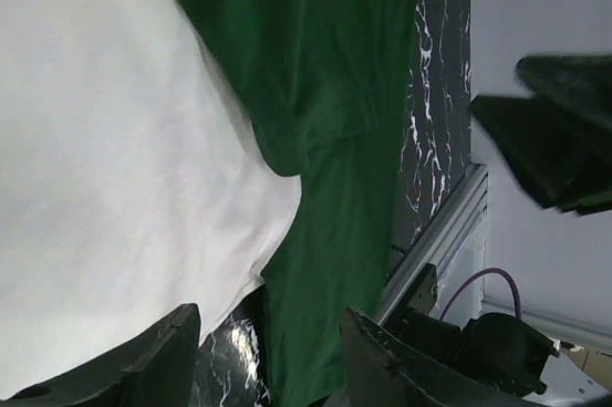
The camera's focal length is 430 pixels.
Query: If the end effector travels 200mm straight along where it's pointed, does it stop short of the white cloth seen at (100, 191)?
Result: no
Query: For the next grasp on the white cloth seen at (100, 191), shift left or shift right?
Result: left
